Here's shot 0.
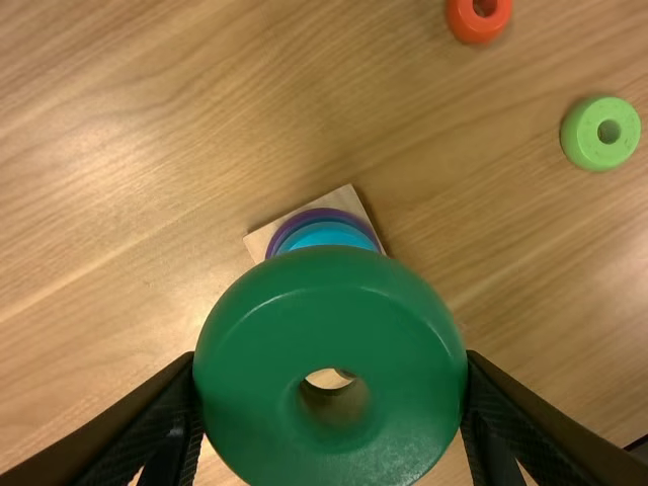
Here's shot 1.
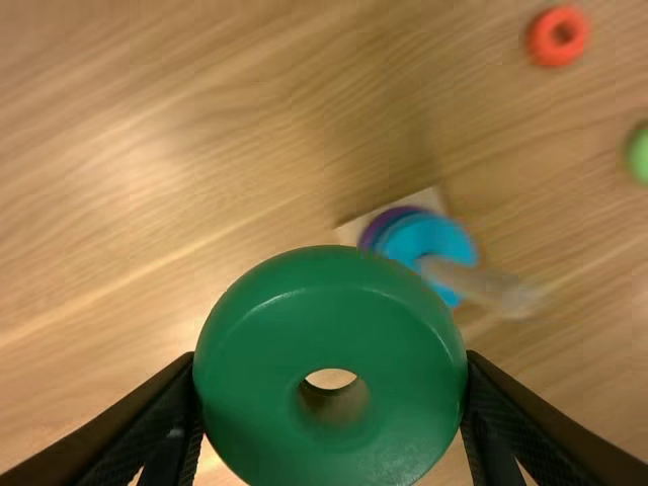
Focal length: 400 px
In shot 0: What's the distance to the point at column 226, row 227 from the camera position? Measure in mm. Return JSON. {"estimate_mm": 286}
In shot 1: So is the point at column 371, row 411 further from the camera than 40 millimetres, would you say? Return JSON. {"estimate": true}
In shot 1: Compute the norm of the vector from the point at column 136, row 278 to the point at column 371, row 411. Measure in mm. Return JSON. {"estimate_mm": 282}
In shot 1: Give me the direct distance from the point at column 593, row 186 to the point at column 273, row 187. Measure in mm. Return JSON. {"estimate_mm": 261}
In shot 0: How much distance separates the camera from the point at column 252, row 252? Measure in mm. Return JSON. {"estimate_mm": 269}
